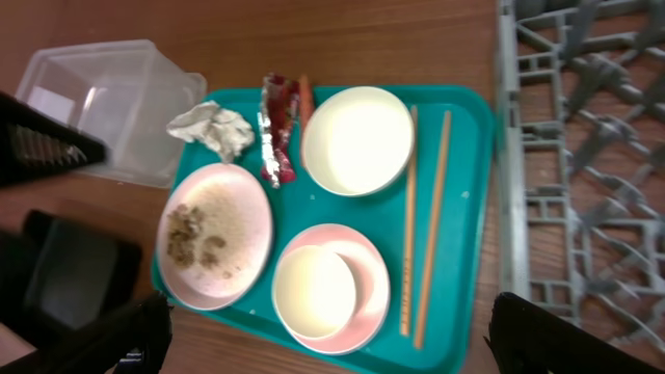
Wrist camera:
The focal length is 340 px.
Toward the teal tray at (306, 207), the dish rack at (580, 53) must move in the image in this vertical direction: down.
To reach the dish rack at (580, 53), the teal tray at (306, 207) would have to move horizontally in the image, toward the right.
